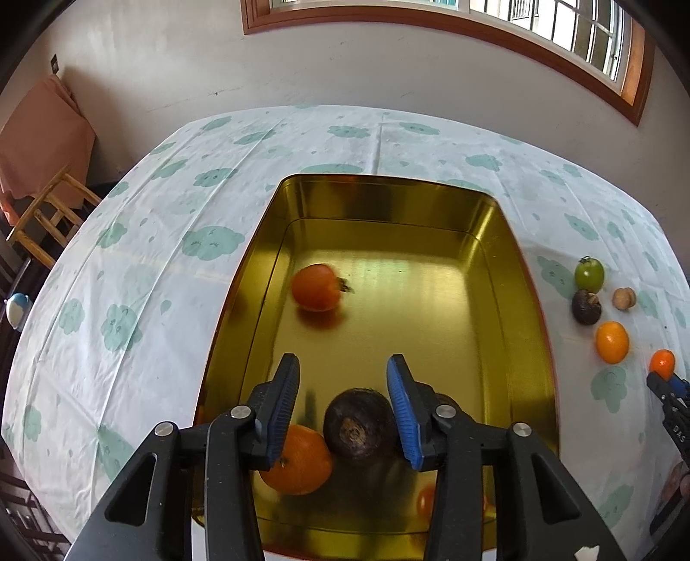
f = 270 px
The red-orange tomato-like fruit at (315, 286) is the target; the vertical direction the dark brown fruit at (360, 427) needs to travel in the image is up.
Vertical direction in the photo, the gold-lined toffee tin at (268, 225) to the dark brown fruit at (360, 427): down.
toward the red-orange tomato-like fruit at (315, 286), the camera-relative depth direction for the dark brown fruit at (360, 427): farther
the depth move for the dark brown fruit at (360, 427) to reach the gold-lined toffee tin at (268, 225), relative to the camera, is farther
